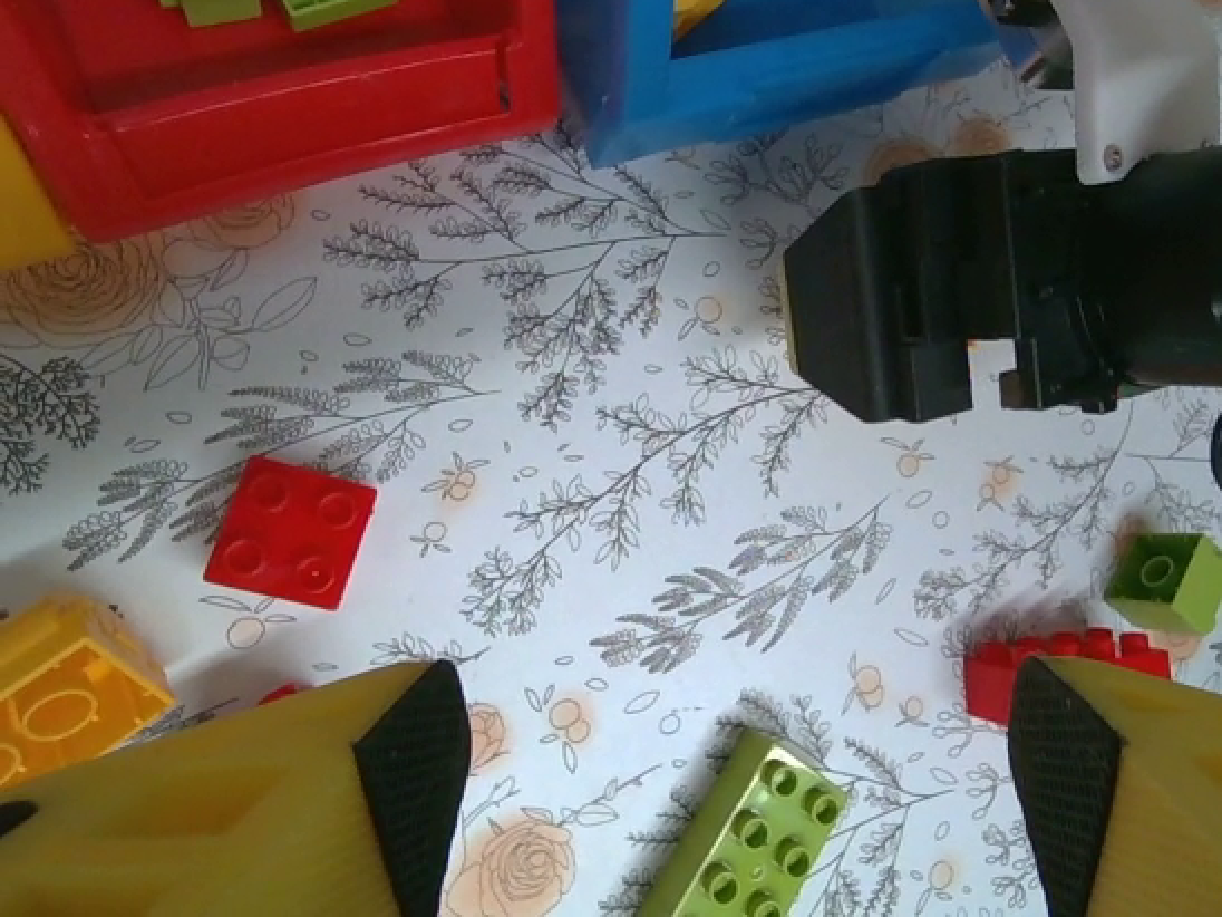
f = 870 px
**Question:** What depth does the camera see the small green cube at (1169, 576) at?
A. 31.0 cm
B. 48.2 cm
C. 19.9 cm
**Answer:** A

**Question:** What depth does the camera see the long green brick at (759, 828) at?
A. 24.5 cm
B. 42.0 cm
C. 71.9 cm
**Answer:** A

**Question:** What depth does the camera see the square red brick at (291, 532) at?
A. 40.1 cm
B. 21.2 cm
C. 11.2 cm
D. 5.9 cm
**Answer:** B

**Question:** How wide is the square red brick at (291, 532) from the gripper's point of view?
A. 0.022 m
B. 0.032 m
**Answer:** B

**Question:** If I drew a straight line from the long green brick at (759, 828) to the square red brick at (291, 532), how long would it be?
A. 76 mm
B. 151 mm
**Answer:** B

